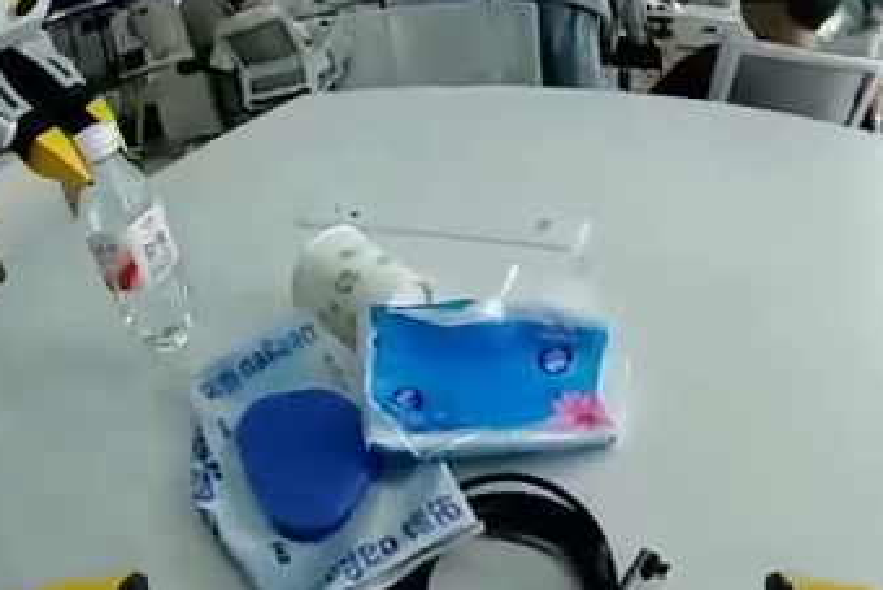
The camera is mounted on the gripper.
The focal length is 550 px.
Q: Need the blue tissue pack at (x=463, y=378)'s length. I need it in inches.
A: 5.7
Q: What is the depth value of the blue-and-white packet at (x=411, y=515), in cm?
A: 26.6
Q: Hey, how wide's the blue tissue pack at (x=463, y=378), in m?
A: 0.083
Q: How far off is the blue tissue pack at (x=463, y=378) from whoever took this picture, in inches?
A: 12.1
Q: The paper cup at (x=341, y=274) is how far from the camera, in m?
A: 0.382
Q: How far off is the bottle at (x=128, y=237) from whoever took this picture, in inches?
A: 12.8
